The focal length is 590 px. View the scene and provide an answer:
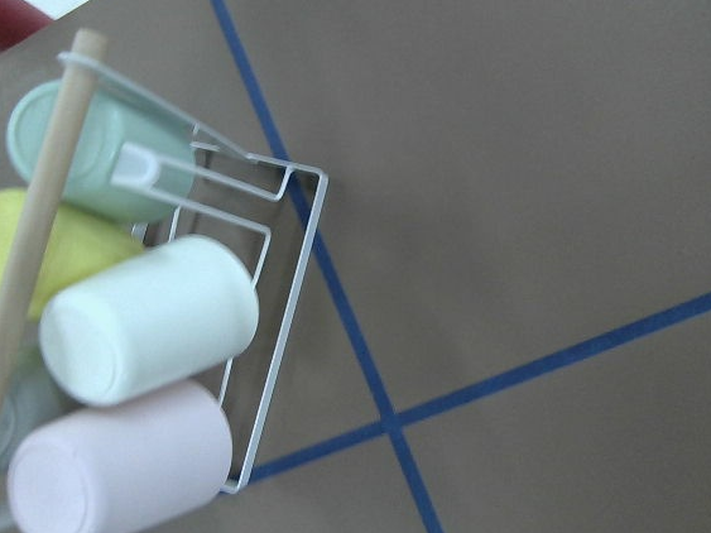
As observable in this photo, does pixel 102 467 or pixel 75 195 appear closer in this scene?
pixel 102 467

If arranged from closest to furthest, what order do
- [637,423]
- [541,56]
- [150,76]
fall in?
[637,423]
[541,56]
[150,76]

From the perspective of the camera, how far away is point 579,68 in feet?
1.214

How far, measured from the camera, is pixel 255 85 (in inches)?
16.79

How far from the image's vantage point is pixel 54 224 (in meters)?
0.280

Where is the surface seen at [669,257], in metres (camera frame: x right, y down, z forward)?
(0.187, -0.006, 0.348)

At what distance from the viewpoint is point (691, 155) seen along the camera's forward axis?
349 millimetres

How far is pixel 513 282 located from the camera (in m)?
0.369

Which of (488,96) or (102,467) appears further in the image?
(488,96)

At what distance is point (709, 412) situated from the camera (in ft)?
1.102

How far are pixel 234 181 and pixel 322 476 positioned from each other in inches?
8.32

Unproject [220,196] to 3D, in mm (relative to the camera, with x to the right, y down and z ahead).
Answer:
(-97, -51, 424)

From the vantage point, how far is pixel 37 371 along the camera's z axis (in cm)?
28.6

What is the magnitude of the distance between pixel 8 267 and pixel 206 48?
249 millimetres

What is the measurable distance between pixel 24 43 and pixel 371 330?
0.378m

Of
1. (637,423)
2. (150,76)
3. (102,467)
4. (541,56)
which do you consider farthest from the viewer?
(150,76)

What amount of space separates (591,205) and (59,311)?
0.986 feet

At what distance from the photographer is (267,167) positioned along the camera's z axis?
0.417 m

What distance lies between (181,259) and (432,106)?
199mm

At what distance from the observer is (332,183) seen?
405 mm

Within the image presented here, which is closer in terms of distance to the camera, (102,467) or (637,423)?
(102,467)

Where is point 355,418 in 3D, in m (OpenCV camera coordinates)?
(0.000, 0.100, 0.387)

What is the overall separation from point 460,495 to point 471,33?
29.9 cm
